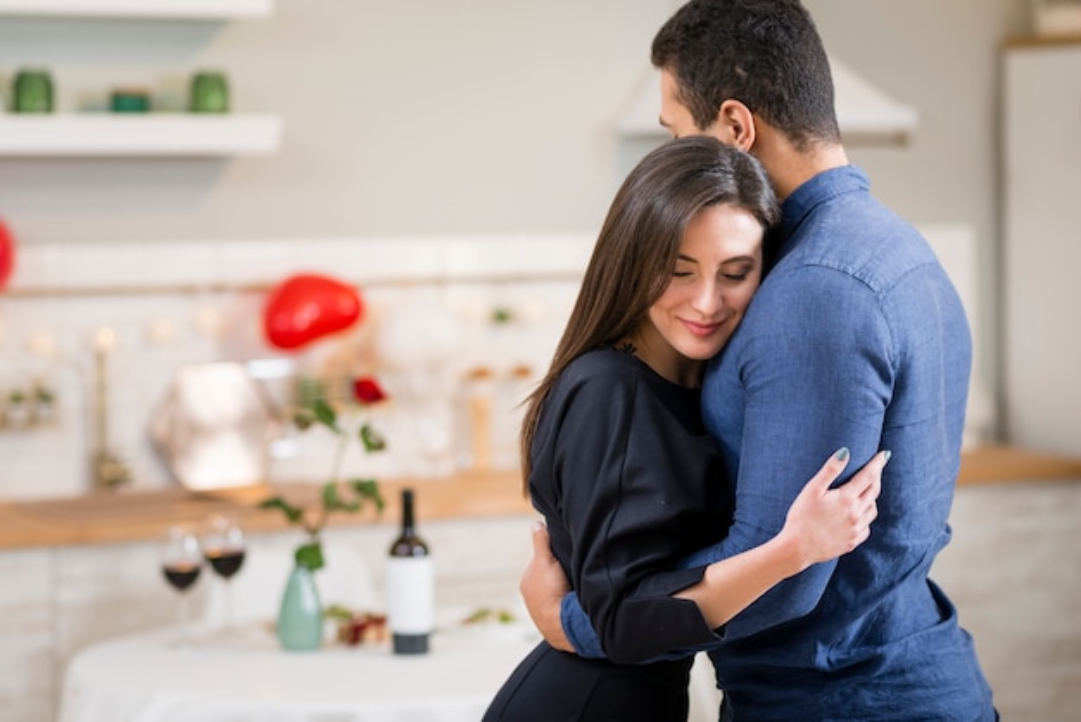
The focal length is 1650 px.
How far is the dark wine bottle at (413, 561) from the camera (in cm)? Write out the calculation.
Edges: (410, 489), (409, 655)
True size ~ 30.6 cm
Size in the image = sqrt((410 - 409)**2 + (655 - 489)**2) = 166 px
Distance from the camera = focal length * true size / size in the image = 1650 * 30.6 / 166 = 304.2 cm
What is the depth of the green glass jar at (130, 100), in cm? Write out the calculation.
Edges: (109, 100), (150, 100)
True size ~ 11.6 cm
Size in the image = 150 - 109 = 41 px
Distance from the camera = focal length * true size / size in the image = 1650 * 11.6 / 41 = 466.8 cm
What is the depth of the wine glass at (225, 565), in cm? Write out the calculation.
Edges: (207, 524), (232, 626)
True size ~ 21.2 cm
Size in the image = sqrt((232 - 207)**2 + (626 - 524)**2) = 105 px
Distance from the camera = focal length * true size / size in the image = 1650 * 21.2 / 105 = 333.1 cm
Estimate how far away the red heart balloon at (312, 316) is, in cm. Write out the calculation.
Edges: (262, 326), (357, 289)
True size ~ 29.0 cm
Size in the image = sqrt((357 - 262)**2 + (326 - 289)**2) = 102 px
Distance from the camera = focal length * true size / size in the image = 1650 * 29.0 / 102 = 469.1 cm
